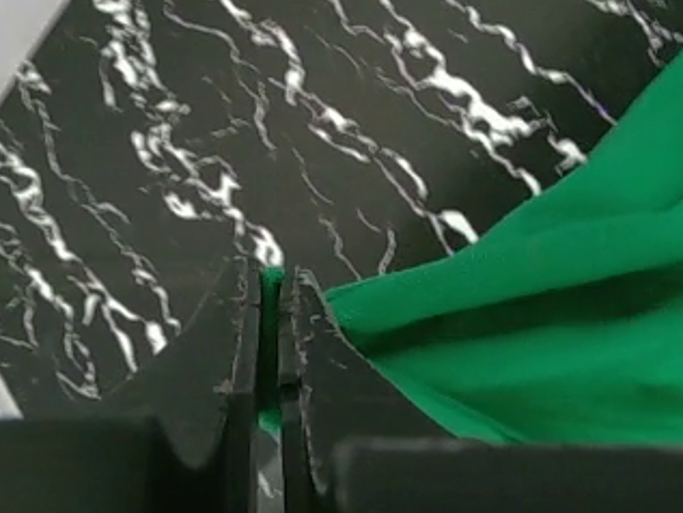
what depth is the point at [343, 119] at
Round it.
0.49m from the camera.

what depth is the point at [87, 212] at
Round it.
0.59m from the camera.

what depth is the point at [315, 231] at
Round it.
0.50m from the camera.

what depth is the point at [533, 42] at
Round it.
0.44m from the camera.

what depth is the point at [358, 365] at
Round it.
0.10m from the camera.

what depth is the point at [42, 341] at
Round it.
0.62m from the camera.

